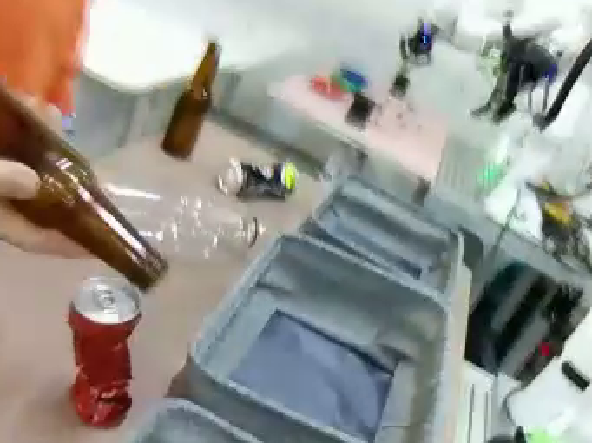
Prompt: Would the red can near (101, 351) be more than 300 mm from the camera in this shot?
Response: Yes.

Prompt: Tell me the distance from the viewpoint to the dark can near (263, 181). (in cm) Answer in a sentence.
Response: Looking through the camera, the dark can near (263, 181) is about 98.2 cm away.

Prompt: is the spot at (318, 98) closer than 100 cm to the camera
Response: No.

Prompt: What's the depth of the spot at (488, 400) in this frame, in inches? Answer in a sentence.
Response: In this image, the depth of the spot at (488, 400) is roughly 40.4 in.

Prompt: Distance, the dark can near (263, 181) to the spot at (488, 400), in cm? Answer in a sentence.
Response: The segment joining the dark can near (263, 181) and the spot at (488, 400) has a length of 53.7 cm.

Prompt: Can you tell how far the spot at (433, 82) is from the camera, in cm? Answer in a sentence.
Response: In camera coordinates, the spot at (433, 82) has a depth of 322.2 cm.

